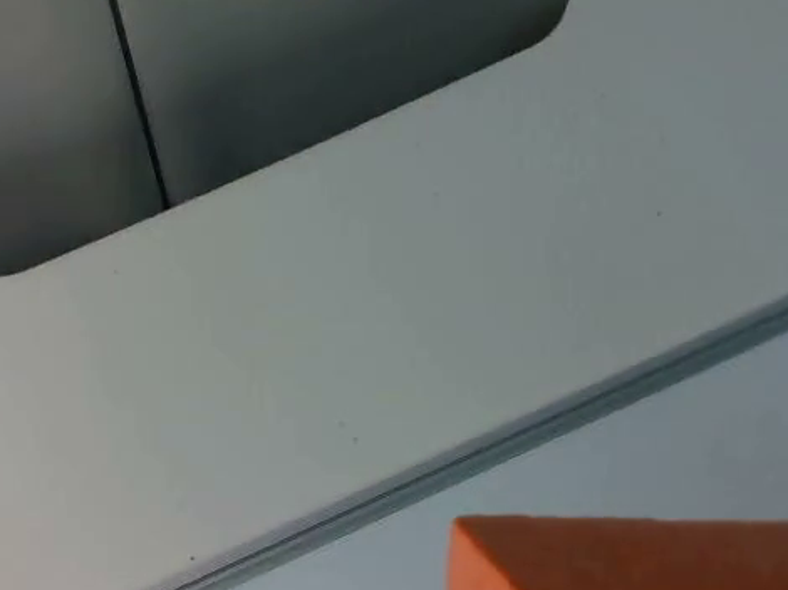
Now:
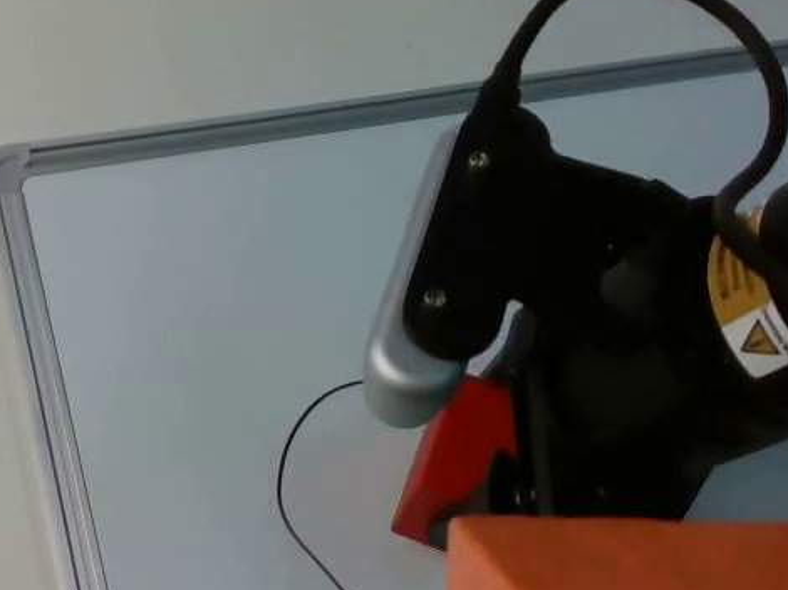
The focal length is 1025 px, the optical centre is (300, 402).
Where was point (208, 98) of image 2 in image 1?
[157, 548]
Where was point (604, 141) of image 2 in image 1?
[563, 496]
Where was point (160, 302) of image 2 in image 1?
out of view
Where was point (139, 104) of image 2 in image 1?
[92, 575]
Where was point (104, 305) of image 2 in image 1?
out of view
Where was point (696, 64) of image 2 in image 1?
[646, 371]
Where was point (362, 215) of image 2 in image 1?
out of view
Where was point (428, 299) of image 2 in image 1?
out of view
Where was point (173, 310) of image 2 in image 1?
out of view
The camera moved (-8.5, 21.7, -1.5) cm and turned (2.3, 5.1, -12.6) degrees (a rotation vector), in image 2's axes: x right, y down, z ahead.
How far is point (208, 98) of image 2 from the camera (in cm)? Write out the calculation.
Match in image 1: (157, 548)
Lens distortion: small
Without the rotation = (157, 548) rotated by (-2.3, -5.1, 12.6) degrees = (28, 547)
Shift in y = 547 - 98 = 449 px
Pixels from centre = 547 - 402 = 145 px
Depth = (focal length × move down - pixels from centre × move ahead) / shift = (1025 × 21.7 - 145 × (-1.5)) / 449 = (22242.5 - (-217.5)) / 449 = 22460 / 449 = 50.0 cm
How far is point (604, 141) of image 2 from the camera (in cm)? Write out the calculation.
Match in image 1: (563, 496)
Lens distortion: small
Without the rotation = (563, 496) rotated by (-2.3, -5.1, 12.6) degrees = (439, 580)
Shift in y = 580 - 141 = 439 px
Pixels from centre = 580 - 402 = 178 px
Depth = (focal length × move down - pixels from centre × move ahead) / shift = (1025 × 21.7 - 178 × (-1.5)) / 439 = (22242.5 - (-267)) / 439 = 22509.5 / 439 = 51.3 cm
